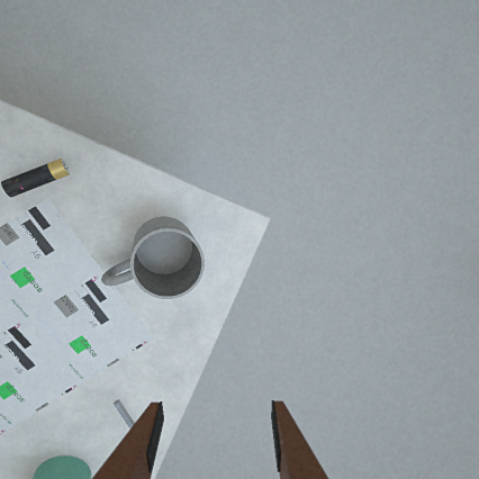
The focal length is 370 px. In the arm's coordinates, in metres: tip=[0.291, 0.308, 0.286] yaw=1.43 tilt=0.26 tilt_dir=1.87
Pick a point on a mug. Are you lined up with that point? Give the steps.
Mug: pixel (161, 260)
Spot straight below the gripper: (170, 249)
Gap right in the picture ≈ -0.011 m
Gap up in the picture ≈ -0.013 m
Picture right, in the arm's axes = (cos(yaw), sin(yaw)) = (cos(1.43), sin(1.43)) = (0.140, 0.990)
Picture up, in the arm's axes = (-sin(yaw), cos(yaw)) = (-0.990, 0.140)
Move = gap right × picture right + gap up × picture up = -0.011 × (0.140, 0.990) + (-0.013) × (-0.990, 0.140) = (0.011, -0.013) m
Goal = tip + move = (0.291, 0.308) + (0.011, -0.013) = (0.302, 0.295) m
Distance to move = √(0.011² + (-0.013)²) = 0.017 m
Lined up (within 0.02 m)? 0.017 < 0.02, so yes
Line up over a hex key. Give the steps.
Hex key: pixel (124, 413)
Spot straight below the gripper: (170, 249)
Gap right in the picture ≈ -0.076 m
Gap up in the picture ≈ -0.218 m
Picture right, in the arm's axes = (cos(yaw), sin(yaw)) = (cos(1.43), sin(1.43)) = (0.140, 0.990)
Picture up, in the arm's axes = (-sin(yaw), cos(yaw)) = (-0.990, 0.140)
Move = gap right × picture right + gap up × picture up = -0.076 × (0.140, 0.990) + (-0.218) × (-0.990, 0.140) = (0.205, -0.106) m
Goal = tip + move = (0.291, 0.308) + (0.205, -0.106) = (0.496, 0.202) m
Distance to move = √(0.205² + (-0.106)²) = 0.231 m
Lined up before moving (within 0.02 m)? 0.231 ≥ 0.02, so no
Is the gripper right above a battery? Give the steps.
Battery: pixel (35, 178)
Spot straight below the gripper: (170, 249)
Gap right in the picture ≈ -0.133 m
Gap up in the picture ≈ 0.089 m
Picture right, in the arm's axes = (cos(yaw), sin(yaw)) = (cos(1.43), sin(1.43)) = (0.140, 0.990)
Picture up, in the arm's axes = (-sin(yaw), cos(yaw)) = (-0.990, 0.140)
Move = gap right × picture right + gap up × picture up = -0.133 × (0.140, 0.990) + 0.089 × (-0.990, 0.140) = (-0.107, -0.119) m
Goal = tip + move = (0.291, 0.308) + (-0.107, -0.119) = (0.184, 0.189) m
Distance to move = √((-0.107)² + (-0.119)²) = 0.160 m
Lined up (within 0.02 m)? 0.160 ≥ 0.02, so no
